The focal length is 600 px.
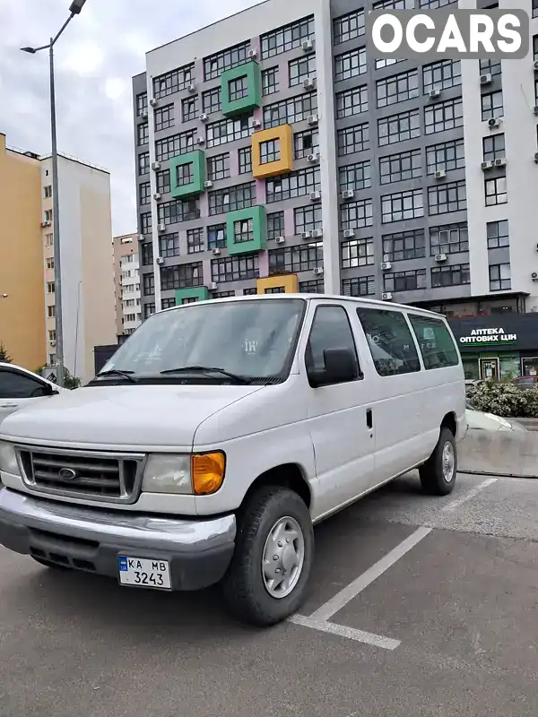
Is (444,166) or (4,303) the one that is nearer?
(444,166)

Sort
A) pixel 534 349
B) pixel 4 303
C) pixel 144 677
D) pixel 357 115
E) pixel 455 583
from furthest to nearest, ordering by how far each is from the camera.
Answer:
pixel 4 303
pixel 357 115
pixel 534 349
pixel 455 583
pixel 144 677

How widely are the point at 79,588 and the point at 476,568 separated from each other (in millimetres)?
2864

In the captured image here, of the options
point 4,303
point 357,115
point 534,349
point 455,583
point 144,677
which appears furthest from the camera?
point 4,303

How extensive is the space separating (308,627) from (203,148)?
160ft

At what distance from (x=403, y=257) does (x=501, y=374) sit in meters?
10.0

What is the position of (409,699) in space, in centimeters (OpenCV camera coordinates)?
(65, 159, 278)

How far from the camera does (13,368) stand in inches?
310

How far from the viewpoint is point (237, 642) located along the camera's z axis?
337cm

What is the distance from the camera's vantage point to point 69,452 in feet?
11.4

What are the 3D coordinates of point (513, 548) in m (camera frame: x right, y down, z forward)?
(1.97, 1.53, 4.81)

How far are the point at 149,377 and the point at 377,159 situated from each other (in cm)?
4023

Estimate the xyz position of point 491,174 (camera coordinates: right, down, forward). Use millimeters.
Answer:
(13906, -11500, 37250)

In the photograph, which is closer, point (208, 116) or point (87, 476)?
point (87, 476)

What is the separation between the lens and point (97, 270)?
210 feet

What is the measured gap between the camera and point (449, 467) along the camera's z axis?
6.65 metres

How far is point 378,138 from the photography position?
134 feet

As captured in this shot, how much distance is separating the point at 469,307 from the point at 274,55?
2400cm

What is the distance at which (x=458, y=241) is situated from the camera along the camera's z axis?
3838 cm

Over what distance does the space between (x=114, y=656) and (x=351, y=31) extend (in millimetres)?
46326

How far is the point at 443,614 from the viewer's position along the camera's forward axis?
12.0ft

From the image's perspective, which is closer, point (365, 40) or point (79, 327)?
point (365, 40)

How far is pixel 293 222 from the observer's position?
43.9m
